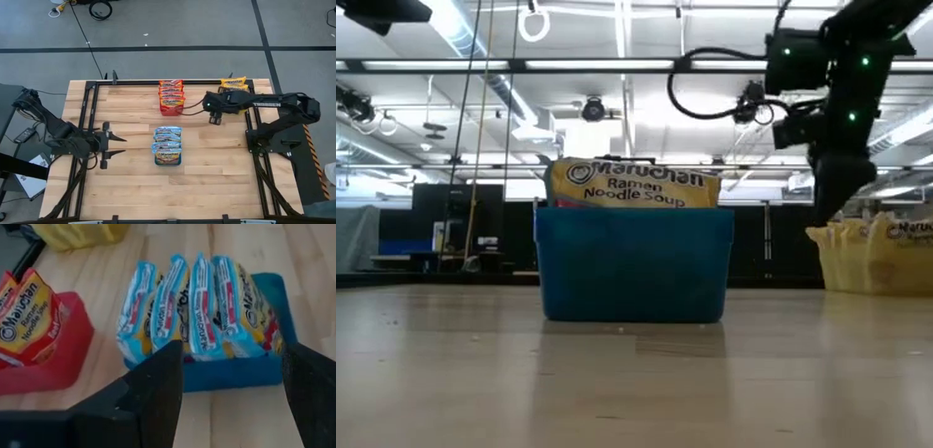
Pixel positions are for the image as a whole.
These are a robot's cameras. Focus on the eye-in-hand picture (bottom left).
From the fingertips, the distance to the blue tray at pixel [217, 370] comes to 21.5cm.
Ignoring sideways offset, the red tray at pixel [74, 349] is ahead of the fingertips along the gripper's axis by 26.8cm.
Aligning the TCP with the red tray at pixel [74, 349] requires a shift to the left.
